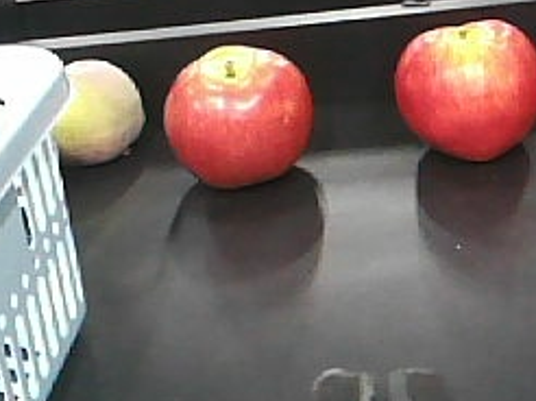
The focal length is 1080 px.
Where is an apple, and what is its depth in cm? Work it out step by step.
Position in the image: (240, 110)
Edges: (164, 117), (312, 117)
Apparent size = 312 - 164 = 148 px
True size ≈ 9.7 cm
Distance = focal length × true size / apparent size = 1080 × 9.7 / 148 = 70.8 cm
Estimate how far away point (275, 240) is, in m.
0.67
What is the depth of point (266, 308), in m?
0.60
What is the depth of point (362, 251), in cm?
64.4
